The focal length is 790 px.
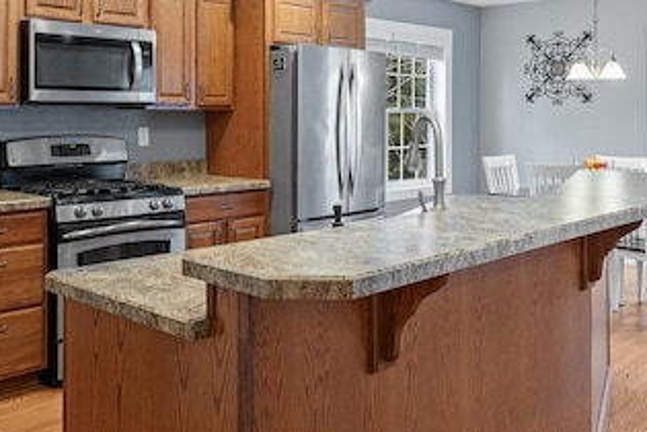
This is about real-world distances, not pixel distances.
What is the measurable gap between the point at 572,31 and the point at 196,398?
5.97 meters

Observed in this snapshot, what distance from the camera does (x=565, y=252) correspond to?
8.09 feet

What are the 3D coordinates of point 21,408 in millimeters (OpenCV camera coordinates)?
(-1309, 825, 3505)

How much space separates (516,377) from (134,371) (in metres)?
1.08

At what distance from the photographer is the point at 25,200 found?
140 inches

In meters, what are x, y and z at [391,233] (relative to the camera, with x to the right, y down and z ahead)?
(0.16, 0.04, 1.86)

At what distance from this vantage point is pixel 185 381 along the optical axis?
5.26ft

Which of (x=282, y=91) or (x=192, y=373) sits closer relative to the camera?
(x=192, y=373)

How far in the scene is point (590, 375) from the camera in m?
2.70

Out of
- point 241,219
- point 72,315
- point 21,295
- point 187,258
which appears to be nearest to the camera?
point 187,258

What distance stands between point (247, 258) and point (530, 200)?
1292mm

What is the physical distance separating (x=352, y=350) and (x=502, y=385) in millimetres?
678

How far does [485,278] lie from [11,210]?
229cm

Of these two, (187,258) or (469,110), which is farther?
(469,110)

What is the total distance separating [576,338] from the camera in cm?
256

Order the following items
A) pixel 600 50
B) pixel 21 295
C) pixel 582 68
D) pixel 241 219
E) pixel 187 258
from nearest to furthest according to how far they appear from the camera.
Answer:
pixel 187 258 < pixel 21 295 < pixel 241 219 < pixel 582 68 < pixel 600 50

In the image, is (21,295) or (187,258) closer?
(187,258)

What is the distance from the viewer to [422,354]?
6.21ft

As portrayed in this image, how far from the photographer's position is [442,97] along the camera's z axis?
6832 mm

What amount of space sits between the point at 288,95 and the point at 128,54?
36.8 inches

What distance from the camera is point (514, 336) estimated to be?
222 centimetres

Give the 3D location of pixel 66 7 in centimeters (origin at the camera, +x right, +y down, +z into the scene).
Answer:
(-130, -106, 391)

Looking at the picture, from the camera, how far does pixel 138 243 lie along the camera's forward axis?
153 inches
